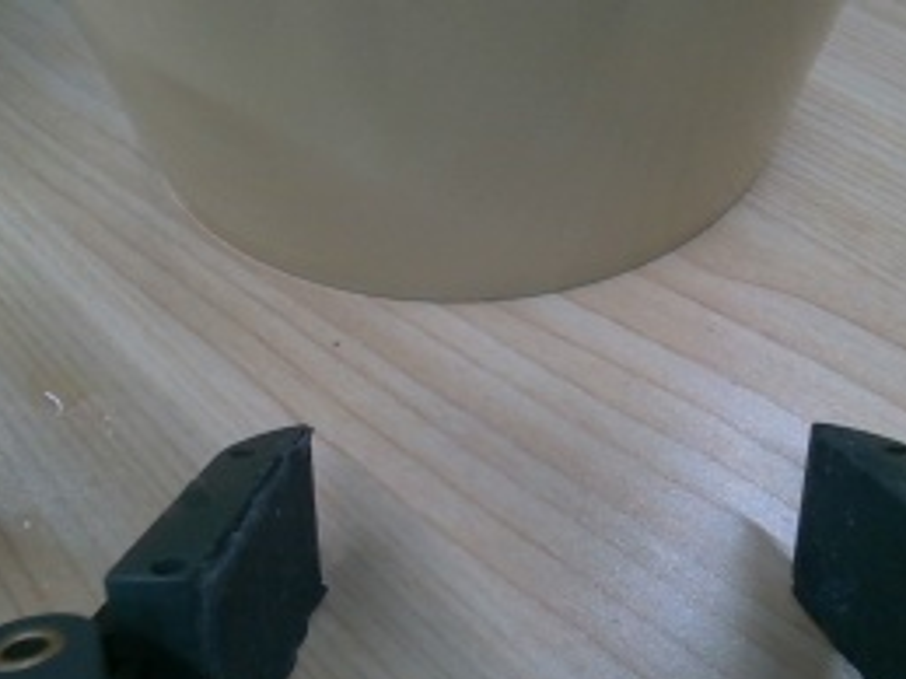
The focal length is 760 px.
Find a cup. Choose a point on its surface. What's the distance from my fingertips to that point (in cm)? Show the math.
Where the fingertips would meet: pixel (552, 463), depth ≈ 11.2 cm
Cup: pixel (439, 148), depth ≈ 10.3 cm
Forward = object depth - fingertip depth = 10.3 - 11.2 = -0.9 cm
Right of the fingertips ≈ -1.6 cm
Down from the fingertips ≈ -4.3 cm
Distance = √(forward² + right² + down²) = √((-0.9)² + (-1.6)² + (-4.3)²) = 4.7 cm
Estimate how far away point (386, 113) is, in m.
0.098
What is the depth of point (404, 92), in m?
0.095
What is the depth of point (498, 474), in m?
0.114
